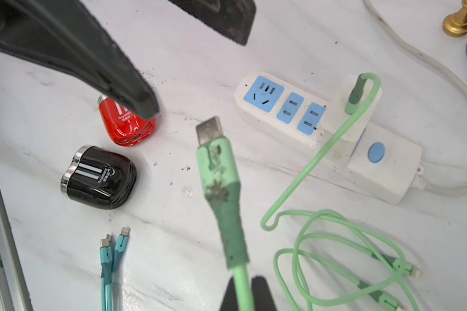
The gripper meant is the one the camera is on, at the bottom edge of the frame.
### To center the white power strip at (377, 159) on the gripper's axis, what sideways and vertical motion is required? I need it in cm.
12 centimetres to the right, 5 centimetres down

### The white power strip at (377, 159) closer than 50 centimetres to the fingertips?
Yes

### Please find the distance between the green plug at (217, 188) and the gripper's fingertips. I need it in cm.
~4 centimetres

